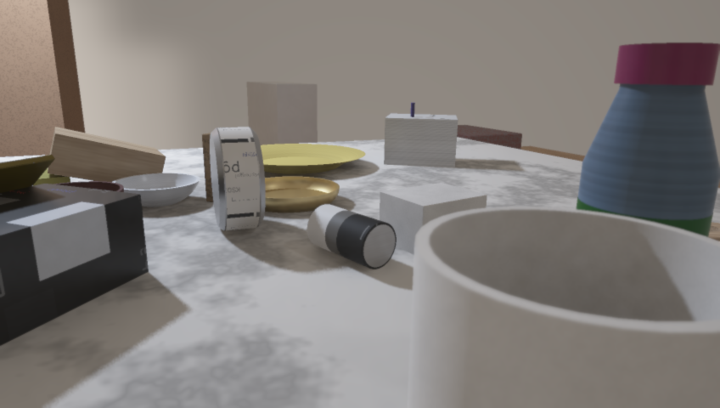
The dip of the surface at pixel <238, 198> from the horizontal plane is 81 deg.
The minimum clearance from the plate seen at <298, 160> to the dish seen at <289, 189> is 5.7cm.
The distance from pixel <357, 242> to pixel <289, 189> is 23.6cm.
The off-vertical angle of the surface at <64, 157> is 0 deg.
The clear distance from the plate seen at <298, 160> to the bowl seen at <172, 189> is 10.2cm.
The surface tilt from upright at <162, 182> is 37 deg.
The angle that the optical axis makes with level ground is 15 deg.
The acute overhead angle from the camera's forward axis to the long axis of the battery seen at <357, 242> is 42 deg.
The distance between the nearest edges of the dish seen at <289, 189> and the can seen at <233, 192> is 0.9cm.
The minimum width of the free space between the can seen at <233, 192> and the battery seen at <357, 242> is 4.5cm.
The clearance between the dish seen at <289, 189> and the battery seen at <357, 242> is 8.4cm.
